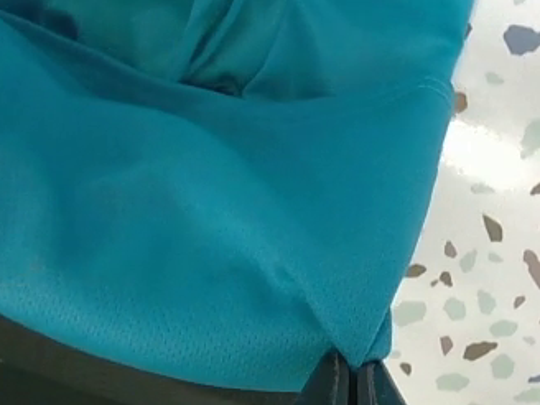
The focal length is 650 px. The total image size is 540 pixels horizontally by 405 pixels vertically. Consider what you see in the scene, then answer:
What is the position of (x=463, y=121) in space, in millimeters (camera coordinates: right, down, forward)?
(90, -38, 300)

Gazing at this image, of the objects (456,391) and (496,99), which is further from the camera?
(456,391)

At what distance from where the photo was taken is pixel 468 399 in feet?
1.226

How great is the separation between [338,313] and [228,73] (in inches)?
6.73

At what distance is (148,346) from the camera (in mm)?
144

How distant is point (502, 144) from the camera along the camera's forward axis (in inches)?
11.93

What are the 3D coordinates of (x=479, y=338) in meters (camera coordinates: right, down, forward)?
(0.120, 0.077, 0.353)

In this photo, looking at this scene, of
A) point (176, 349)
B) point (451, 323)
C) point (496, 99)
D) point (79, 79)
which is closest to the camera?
point (176, 349)

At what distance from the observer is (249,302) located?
0.143 metres

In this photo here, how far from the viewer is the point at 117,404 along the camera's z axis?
15.53 inches

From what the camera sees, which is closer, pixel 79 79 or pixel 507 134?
pixel 79 79

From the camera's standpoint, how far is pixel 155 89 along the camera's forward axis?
0.905 ft

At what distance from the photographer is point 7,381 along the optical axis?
39.4cm

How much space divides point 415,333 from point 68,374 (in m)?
0.204

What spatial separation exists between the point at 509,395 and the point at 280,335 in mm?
284

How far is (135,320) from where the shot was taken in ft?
0.477

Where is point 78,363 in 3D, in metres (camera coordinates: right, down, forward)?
(-0.110, 0.093, 0.382)

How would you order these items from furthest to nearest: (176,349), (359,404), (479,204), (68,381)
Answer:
(68,381) > (479,204) > (176,349) > (359,404)

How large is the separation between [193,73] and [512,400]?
0.866 ft

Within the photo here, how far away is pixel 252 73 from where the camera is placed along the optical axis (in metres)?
0.286

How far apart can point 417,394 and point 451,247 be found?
103 millimetres

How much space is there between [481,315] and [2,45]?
26.0 cm

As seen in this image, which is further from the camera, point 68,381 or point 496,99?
point 68,381
